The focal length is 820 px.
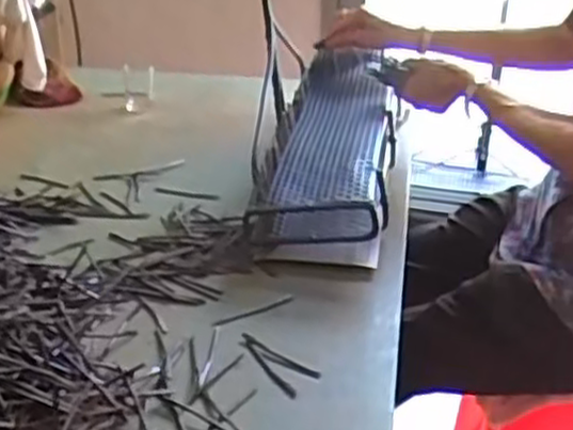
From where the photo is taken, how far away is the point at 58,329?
0.752 m

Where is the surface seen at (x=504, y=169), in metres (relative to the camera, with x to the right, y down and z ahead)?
(0.648, -0.137, 2.484)

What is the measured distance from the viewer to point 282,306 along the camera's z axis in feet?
2.886

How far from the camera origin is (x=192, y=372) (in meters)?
0.765

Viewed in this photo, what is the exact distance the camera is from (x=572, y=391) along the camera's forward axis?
39.54 inches

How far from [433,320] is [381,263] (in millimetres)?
102

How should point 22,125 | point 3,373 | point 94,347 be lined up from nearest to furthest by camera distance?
point 3,373 < point 94,347 < point 22,125

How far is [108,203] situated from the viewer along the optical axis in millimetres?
1109

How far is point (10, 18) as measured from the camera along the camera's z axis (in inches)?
54.18

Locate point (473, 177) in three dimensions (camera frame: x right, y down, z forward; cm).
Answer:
(55.9, -11.2, 249.2)

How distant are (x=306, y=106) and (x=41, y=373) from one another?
591 mm

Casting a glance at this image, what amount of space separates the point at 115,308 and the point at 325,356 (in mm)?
237

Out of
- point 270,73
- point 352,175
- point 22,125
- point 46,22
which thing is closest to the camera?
point 352,175

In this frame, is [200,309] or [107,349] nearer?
[107,349]

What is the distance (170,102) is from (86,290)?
2.232ft

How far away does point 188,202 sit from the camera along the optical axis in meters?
1.128

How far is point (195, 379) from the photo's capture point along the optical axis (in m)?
0.758

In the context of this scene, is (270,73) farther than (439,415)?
No

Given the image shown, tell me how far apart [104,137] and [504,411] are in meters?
0.766

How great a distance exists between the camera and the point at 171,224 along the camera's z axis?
3.430ft

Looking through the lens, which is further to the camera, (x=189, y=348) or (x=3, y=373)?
(x=189, y=348)

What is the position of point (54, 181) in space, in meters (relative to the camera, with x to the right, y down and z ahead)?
(-0.340, -0.048, 1.182)

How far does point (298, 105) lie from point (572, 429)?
1.822 feet
